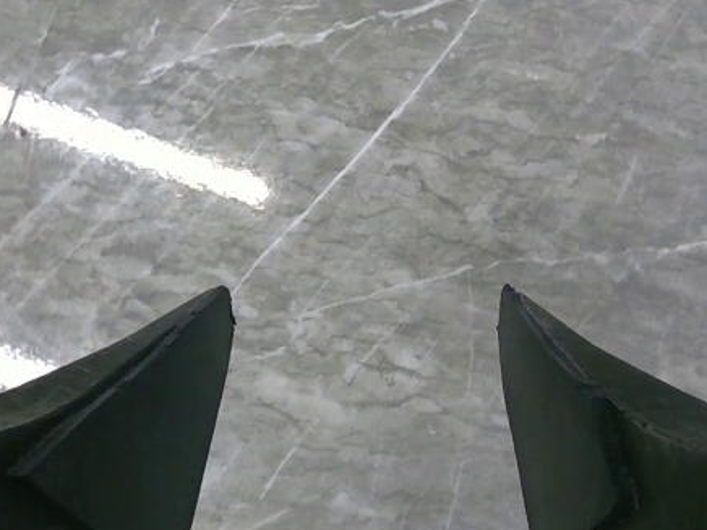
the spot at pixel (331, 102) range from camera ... 34.0 cm
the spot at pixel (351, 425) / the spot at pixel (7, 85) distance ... 25.3 cm
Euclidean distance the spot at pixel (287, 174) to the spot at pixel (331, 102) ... 4.5 cm
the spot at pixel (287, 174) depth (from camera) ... 33.8 cm
